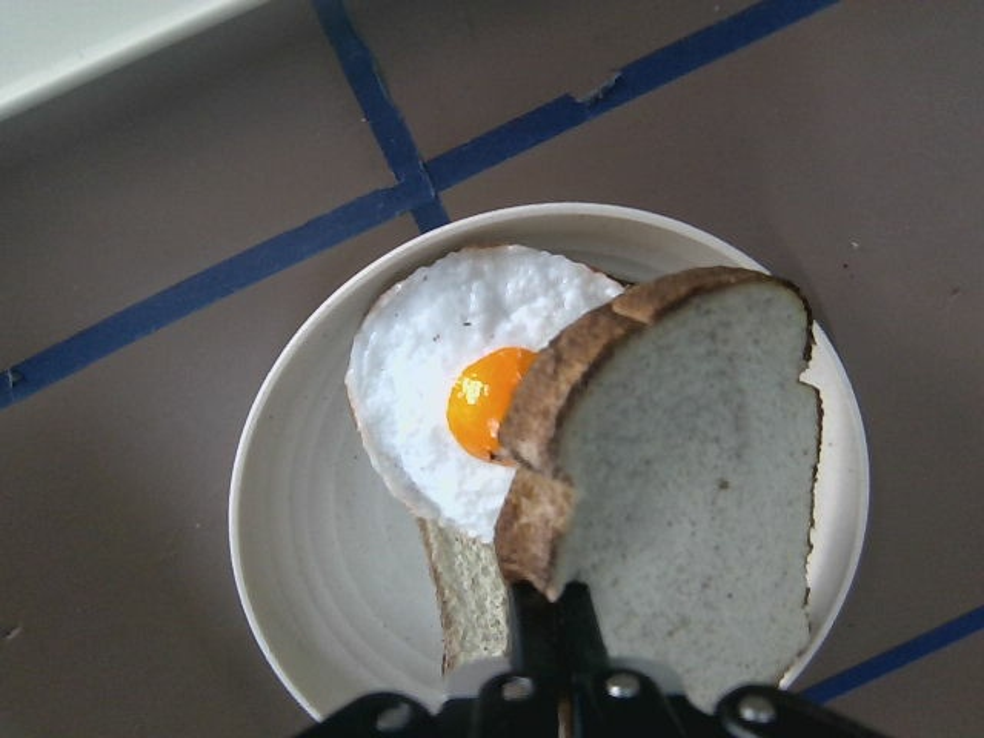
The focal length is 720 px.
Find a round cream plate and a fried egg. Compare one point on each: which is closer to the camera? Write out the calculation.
Round cream plate: at (294, 538), depth ≈ 23.0 cm
Fried egg: at (463, 386), depth ≈ 20.3 cm
Compare the depths: 20.3 < 23.0
Closer: fried egg
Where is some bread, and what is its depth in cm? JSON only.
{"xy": [692, 478], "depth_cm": 15.7}
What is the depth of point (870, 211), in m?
0.23
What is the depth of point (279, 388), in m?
0.20
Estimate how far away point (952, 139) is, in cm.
22.9
